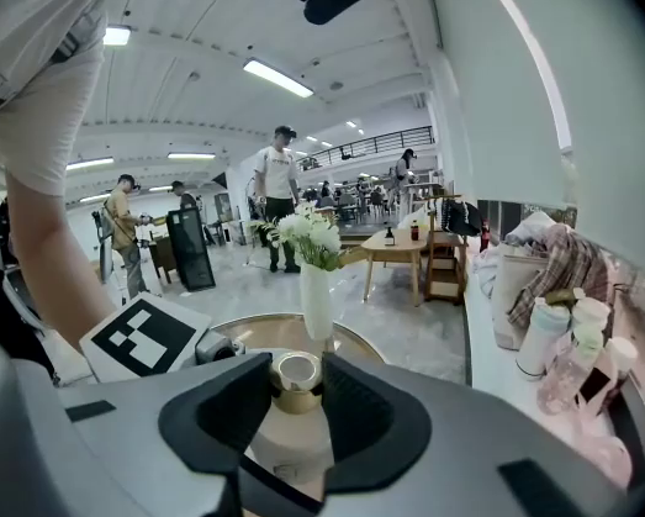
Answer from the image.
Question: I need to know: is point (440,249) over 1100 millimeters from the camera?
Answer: Yes

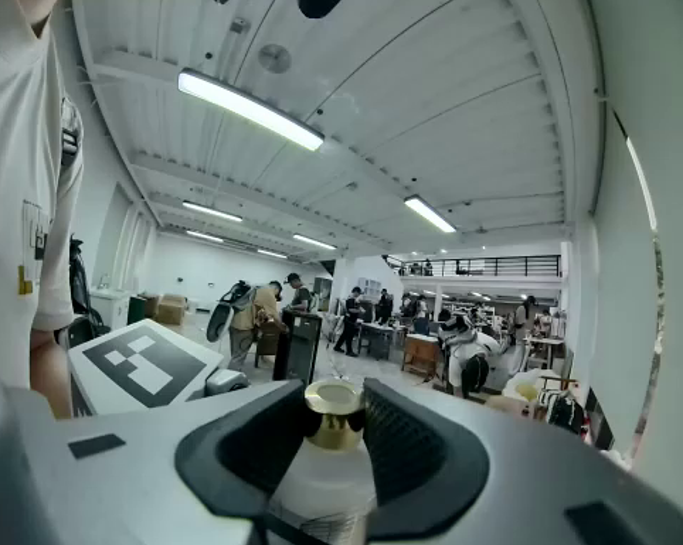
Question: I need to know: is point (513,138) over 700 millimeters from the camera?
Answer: Yes

